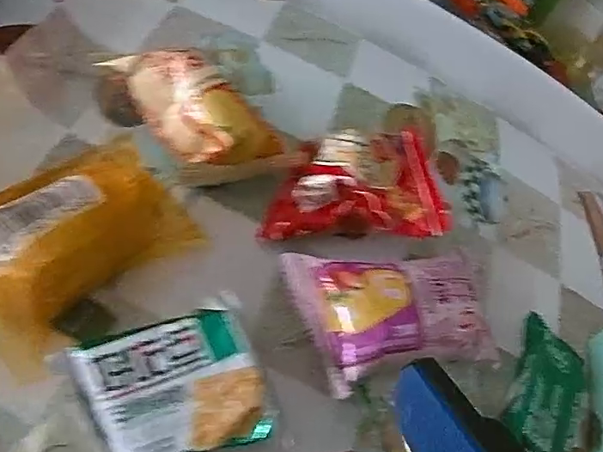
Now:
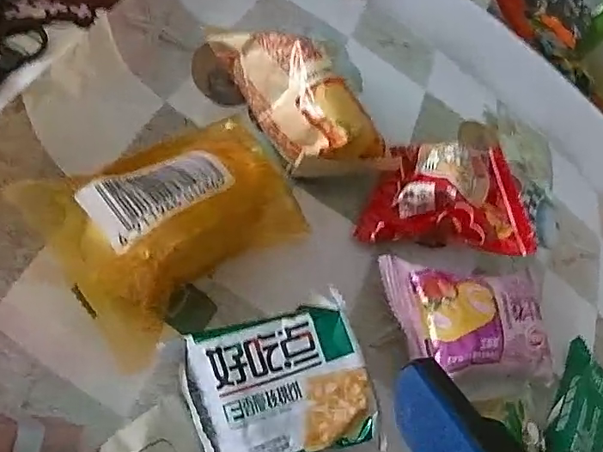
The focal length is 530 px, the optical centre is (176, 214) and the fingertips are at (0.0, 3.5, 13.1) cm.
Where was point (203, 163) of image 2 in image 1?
[74, 185]
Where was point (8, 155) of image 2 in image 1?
out of view
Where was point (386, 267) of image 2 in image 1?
[288, 264]
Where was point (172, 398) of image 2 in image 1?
[69, 405]
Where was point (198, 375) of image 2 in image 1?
[85, 383]
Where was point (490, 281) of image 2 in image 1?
[407, 266]
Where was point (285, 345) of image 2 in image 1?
[170, 349]
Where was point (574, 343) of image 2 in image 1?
[528, 319]
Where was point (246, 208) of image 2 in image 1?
[130, 222]
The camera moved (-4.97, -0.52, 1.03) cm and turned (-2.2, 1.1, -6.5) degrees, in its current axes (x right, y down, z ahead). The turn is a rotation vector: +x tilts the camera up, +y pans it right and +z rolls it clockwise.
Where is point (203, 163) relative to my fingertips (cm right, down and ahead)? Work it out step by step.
Same point in image 1: (74, 185)
Lens distortion: small
Without the rotation = (74, 185) rotated by (2.2, -1.1, 6.5) degrees = (68, 152)
Disparity in x = 68 − 203 = -135 px
Pixels from centre = 68 − 176 = -108 px
Depth = (focal length × move right − pixels from centre × move ahead) / disparity = (530 × (-4.97) − (-108) × 1.03) / (-135) = (-2634.1 − (-111.24)) / (-135) = -2522.86 / (-135) = 18.7 cm
Right of the camera = (x − centre x) × depth / focal length = (203 − 176) × 18.7 / 530 = 1.0 cm
Down from the camera = (y − centre y) × depth / focal length = (163 − 214) × 18.7 / 530 = -1.8 cm
From the fingertips = (right, down, depth) − fingertips = (1.0, -1.8, 18.7) − (0.0, 3.5, 13.1) = (1.0, -5.3, 5.6) cm
Between the fingers? no
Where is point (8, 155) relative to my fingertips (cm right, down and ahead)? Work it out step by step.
Same point in image 1: out of view, so can't triangulate
Depth ≈ 18.9 cm
Right of the camera ≈ -6.2 cm
Down from the camera ≈ -2.2 cm
From the fingertips = (right, down, depth) − fingertips = (-6.2, -2.2, 18.9) − (0.0, 3.5, 13.1) = (-6.2, -5.7, 5.8) cm
Between the fingers? no
